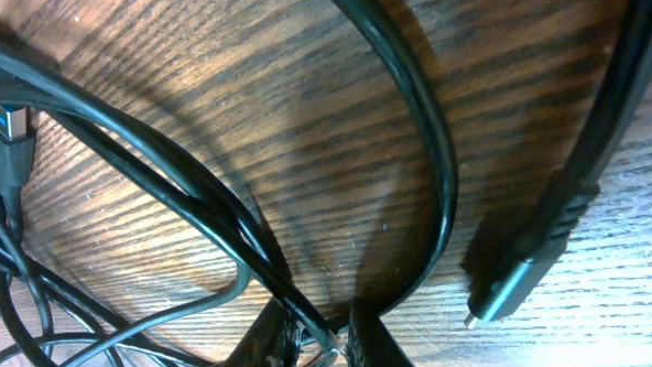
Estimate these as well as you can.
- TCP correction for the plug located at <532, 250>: Right 4 centimetres, up 3 centimetres
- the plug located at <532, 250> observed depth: 7 centimetres
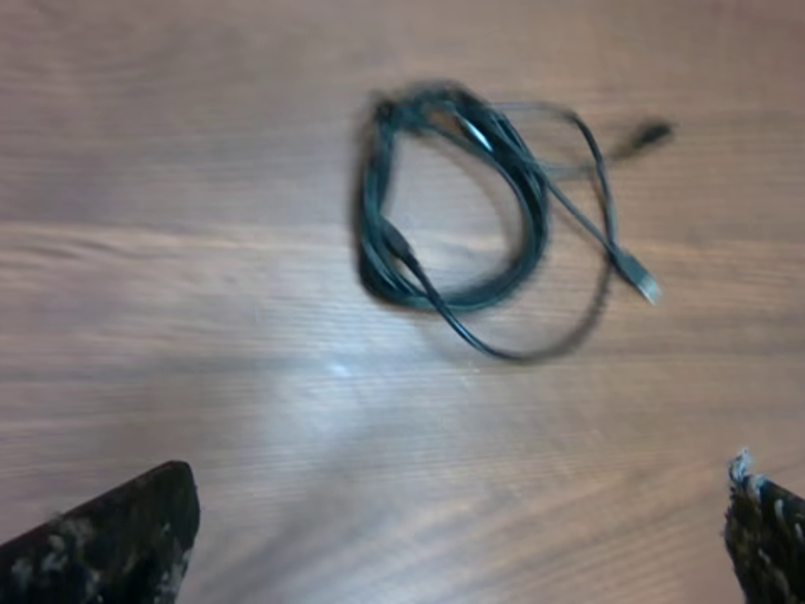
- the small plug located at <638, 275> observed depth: 39 centimetres
